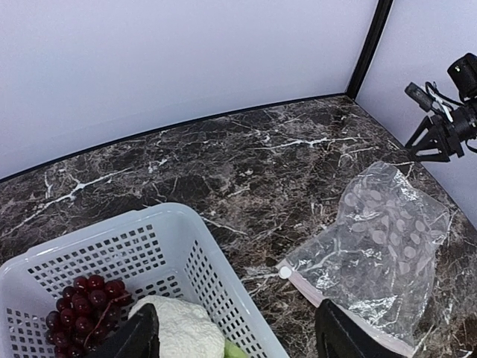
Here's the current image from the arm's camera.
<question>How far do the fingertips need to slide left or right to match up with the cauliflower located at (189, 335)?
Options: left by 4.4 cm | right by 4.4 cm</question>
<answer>left by 4.4 cm</answer>
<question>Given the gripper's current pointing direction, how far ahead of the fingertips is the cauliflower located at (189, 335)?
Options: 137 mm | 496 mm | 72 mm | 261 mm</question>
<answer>72 mm</answer>
